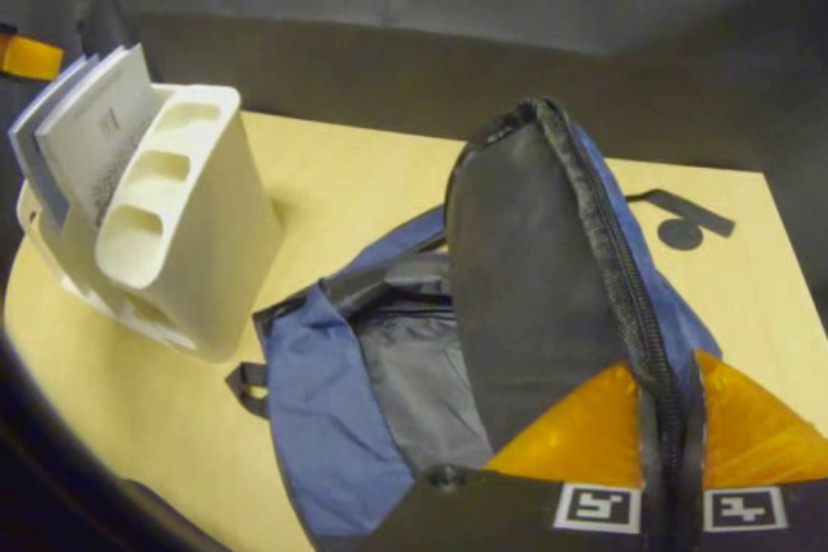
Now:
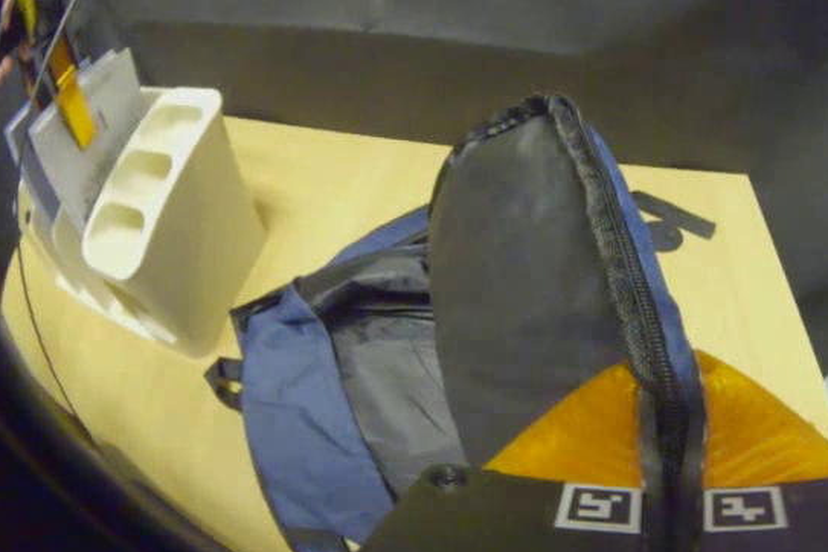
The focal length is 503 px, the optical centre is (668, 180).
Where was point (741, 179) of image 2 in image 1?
[759, 178]
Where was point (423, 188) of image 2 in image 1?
[438, 188]
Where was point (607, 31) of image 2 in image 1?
[632, 31]
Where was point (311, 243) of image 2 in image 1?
[331, 242]
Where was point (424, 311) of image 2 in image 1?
[448, 312]
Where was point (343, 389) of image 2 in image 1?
[373, 393]
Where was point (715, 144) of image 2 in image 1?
[736, 143]
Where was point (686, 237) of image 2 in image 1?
[706, 235]
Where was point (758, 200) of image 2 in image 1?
[774, 199]
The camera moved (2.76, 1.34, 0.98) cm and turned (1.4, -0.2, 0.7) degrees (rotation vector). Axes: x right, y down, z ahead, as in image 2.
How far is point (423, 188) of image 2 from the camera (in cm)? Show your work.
Match in image 1: (438, 188)
Lens distortion: too large to triangulate
Estimated depth: about 60.3 cm
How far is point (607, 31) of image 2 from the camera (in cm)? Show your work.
Match in image 1: (632, 31)
Lens distortion: too large to triangulate
Estimated depth: about 55.7 cm
